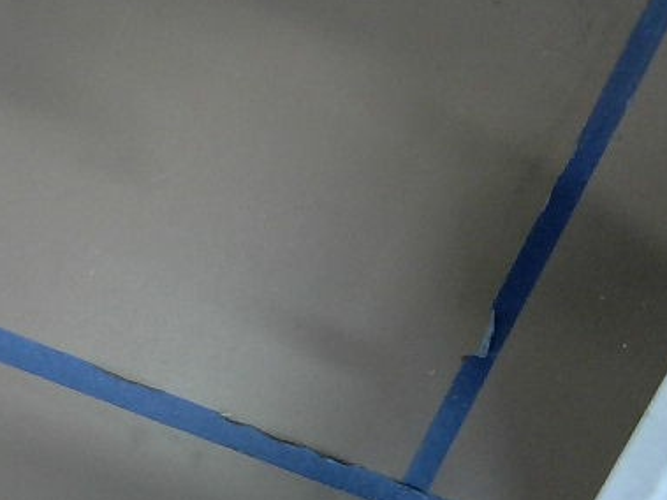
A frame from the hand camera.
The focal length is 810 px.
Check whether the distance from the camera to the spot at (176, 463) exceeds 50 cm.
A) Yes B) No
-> B)
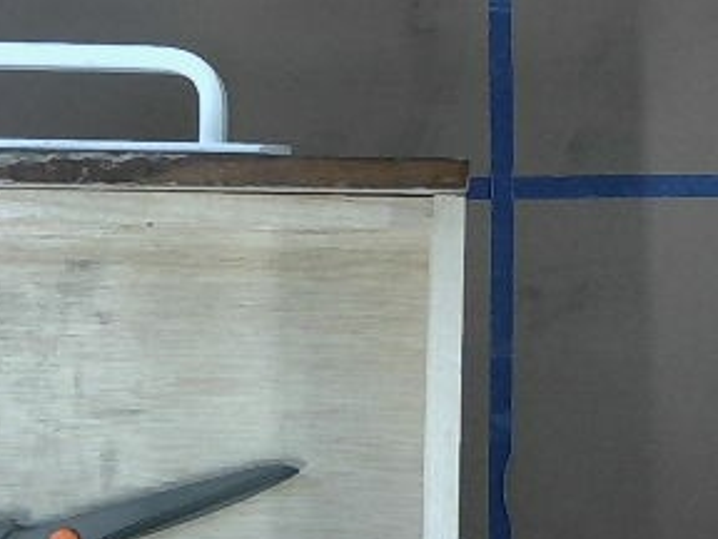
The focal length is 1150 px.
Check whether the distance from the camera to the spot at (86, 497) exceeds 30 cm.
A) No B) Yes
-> B)
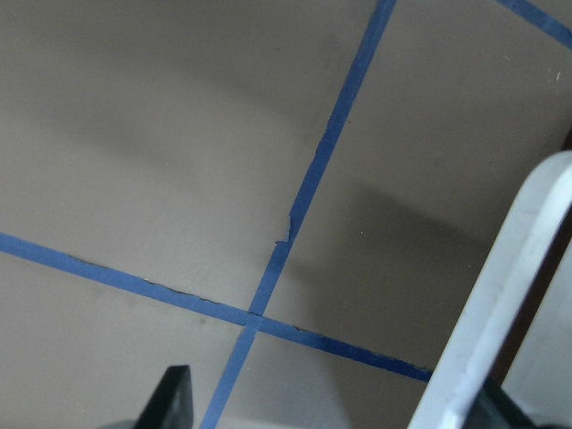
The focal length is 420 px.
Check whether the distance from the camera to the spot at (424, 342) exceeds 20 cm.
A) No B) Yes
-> B)
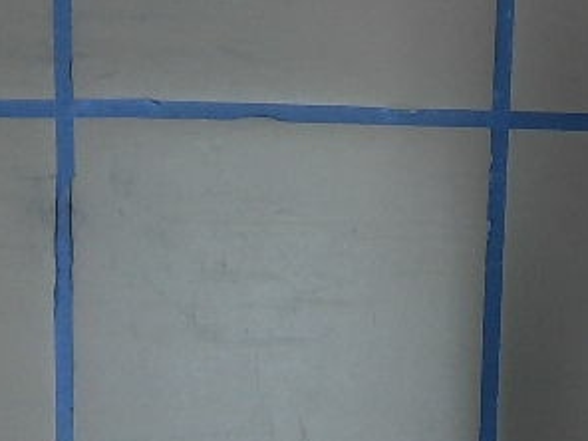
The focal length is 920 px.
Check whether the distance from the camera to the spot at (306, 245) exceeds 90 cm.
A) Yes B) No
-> B)
